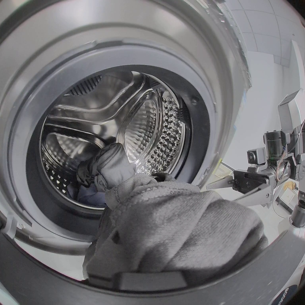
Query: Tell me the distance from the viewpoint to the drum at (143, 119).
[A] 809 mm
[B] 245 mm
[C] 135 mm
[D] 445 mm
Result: D
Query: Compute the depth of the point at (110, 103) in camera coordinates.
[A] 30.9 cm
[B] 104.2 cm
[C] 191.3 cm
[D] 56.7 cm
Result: A
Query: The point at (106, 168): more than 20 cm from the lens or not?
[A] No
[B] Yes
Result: B
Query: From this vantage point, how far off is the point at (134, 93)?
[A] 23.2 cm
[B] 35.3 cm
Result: B
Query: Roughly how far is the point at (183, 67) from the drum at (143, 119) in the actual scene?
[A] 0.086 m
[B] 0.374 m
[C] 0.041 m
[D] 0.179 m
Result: B
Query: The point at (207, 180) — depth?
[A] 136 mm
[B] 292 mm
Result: B
